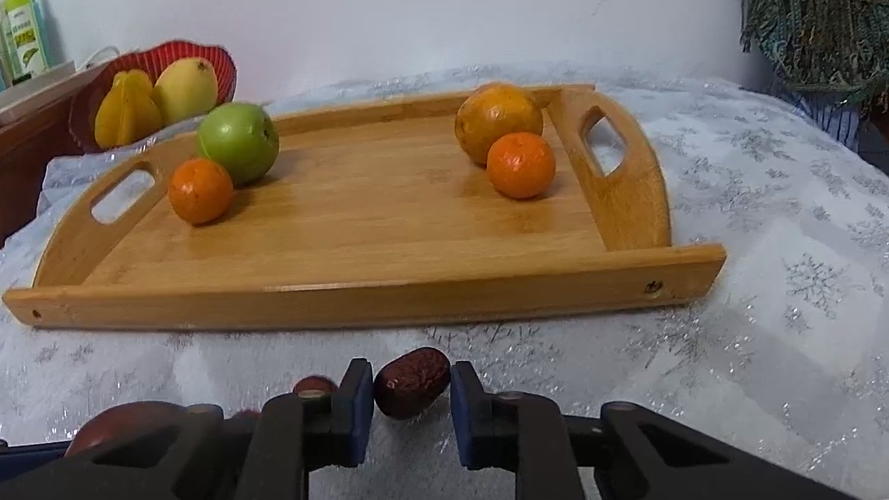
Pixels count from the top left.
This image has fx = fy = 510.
### If the robot finishes with the green apple and moves on to the tangerine at (521,166), is its sideways motion in the image to the left or right?
Right.

### From the viewpoint of someone facing the lens, which side is the green apple on when compared to the wrinkled date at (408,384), right or left?
Right.

### Dragging the red bowl at (155,59) to the right in the image: toward the centre or away from the centre?
Toward the centre.

### If the picture were mirrored top-to-bottom, would the wrinkled date then sit nearer the top edge than the green apple?
Yes.

### If the camera swivels sideways, in which direction, right or left, does the red bowl at (155,59) get centred before it is lost?
Left.

